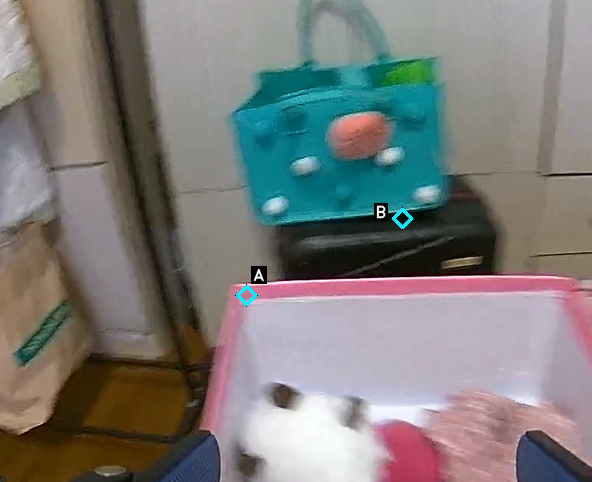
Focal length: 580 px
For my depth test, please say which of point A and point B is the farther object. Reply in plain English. The farther one is point B.
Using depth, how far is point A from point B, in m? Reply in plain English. Somewhere around 0.580 metres.
